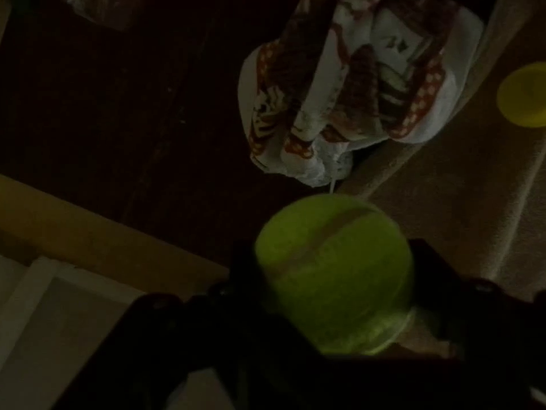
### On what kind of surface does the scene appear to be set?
A dark brown surface, partly covered by brown fabric.

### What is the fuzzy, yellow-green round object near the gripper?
It is a tennis ball.

### In terms of distance from the camera, does the point at (100, 108) exceed the tennis ball at pixel (336, 279)? Write 1 for yes and 0 for no.
1

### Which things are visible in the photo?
A tennis ball, a patterned cloth or bag, a round yellow object, a brown fabric and dark gripper parts are visible.

### Say which is nearer to the lens: the point at (512, 113) or the point at (16, 259).
The point at (512, 113)

